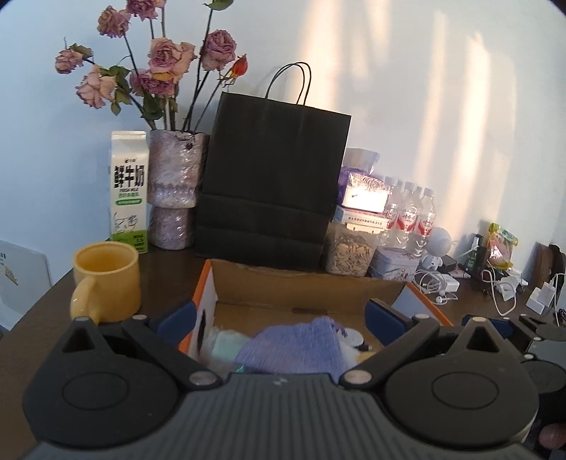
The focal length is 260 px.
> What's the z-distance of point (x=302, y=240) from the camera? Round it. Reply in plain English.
From the viewpoint of this photo, point (x=302, y=240) is 53cm away.
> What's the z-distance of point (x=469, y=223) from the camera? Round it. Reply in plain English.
From the viewpoint of this photo, point (x=469, y=223) is 70cm away.
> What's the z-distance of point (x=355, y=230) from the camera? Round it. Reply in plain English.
From the viewpoint of this photo, point (x=355, y=230) is 52cm away.
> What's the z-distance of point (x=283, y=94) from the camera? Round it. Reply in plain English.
From the viewpoint of this photo, point (x=283, y=94) is 54cm away.
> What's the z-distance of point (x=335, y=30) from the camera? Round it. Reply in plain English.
From the viewpoint of this photo, point (x=335, y=30) is 49cm away.
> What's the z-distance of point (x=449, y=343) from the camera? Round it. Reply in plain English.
From the viewpoint of this photo, point (x=449, y=343) is 8cm away.
